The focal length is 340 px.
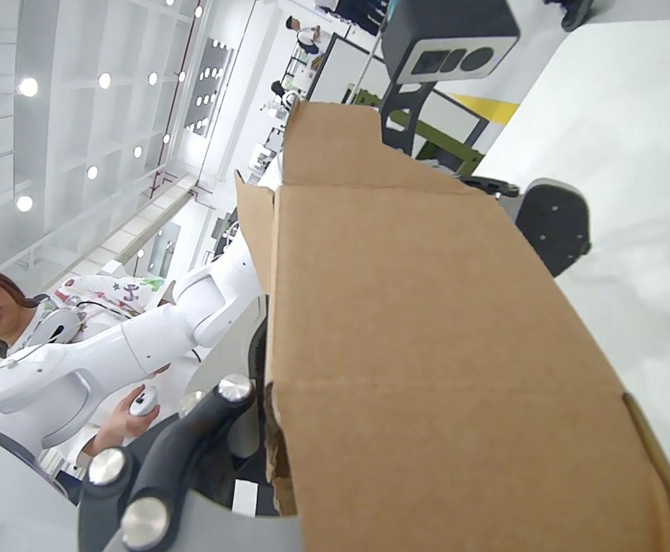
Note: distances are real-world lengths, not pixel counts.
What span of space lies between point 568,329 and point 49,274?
6.882m

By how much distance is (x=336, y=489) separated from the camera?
0.175ft

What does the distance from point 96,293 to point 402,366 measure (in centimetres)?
95.4

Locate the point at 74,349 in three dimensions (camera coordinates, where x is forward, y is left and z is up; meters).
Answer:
(0.425, 0.376, -0.106)

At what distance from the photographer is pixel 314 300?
8.2 centimetres

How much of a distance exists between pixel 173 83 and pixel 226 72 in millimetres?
1120

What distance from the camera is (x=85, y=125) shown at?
4.685 m

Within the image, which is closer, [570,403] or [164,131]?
[570,403]

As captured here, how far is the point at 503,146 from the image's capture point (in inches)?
18.94

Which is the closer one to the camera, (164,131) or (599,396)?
(599,396)

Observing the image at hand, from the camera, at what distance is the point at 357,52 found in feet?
4.545

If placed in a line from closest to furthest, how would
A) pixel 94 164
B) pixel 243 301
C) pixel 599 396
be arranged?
1. pixel 599 396
2. pixel 243 301
3. pixel 94 164

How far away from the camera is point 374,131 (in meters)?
0.132

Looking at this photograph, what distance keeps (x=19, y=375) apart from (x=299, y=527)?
0.529m

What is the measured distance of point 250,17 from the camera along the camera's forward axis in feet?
19.674

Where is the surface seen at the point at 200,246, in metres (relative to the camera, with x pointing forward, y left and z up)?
(6.053, 2.542, 0.580)

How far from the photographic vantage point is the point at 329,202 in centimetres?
10.9

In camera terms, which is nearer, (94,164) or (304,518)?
(304,518)

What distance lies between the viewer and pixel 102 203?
5.678m

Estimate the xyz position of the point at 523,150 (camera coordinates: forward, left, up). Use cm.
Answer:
(44.3, -23.5, 15.8)

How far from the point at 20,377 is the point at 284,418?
0.523 meters

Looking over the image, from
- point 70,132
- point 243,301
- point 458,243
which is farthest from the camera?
point 70,132
